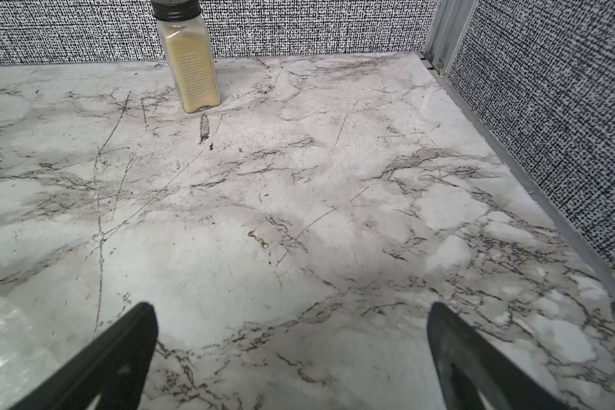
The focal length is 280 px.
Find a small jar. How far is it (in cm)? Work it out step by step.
Position in the image: (184, 36)
Endpoints: (166, 55), (209, 42)
Size in pixels = sqrt((209 - 166)^2 + (55 - 42)^2) = 45 px
True size ≈ 4.3 cm
Depth = focal length * true size / size in pixels = 280 * 4.3 / 45 = 26.8 cm
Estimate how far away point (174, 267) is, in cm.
19.6
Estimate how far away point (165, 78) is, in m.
0.371
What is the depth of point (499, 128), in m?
0.360
